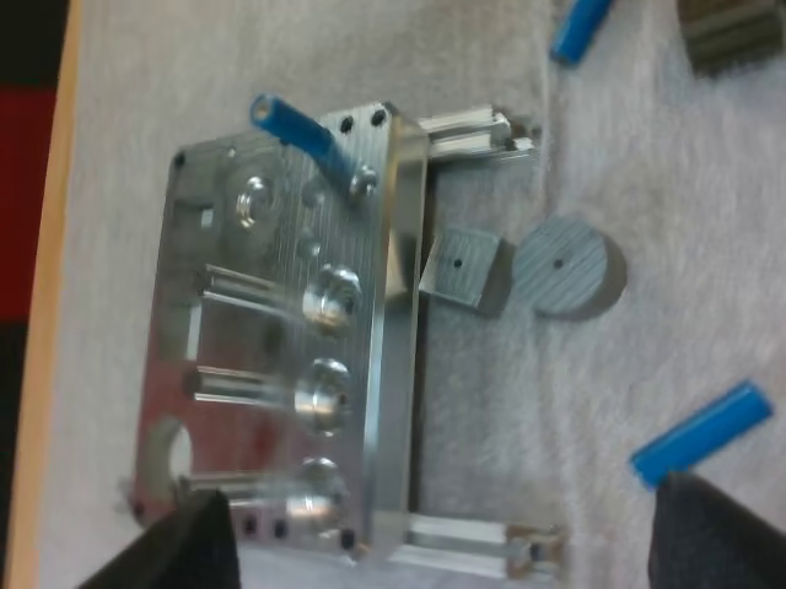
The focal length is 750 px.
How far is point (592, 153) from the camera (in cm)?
40.0
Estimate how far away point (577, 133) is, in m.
0.41
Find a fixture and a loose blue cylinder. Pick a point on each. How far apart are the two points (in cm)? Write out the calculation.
Fixture: at (284, 345), depth ≈ 41.8 cm
Loose blue cylinder: at (712, 432), depth ≈ 32.7 cm
Difference across the image ≈ 20.4 cm
Depth difference = 41.8 - 32.7 = 9.1 cm
Distance = √(difference across the image² + depth difference²) = √(20.4² + 9.1²) = 22.3 cm
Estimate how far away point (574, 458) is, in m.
0.37
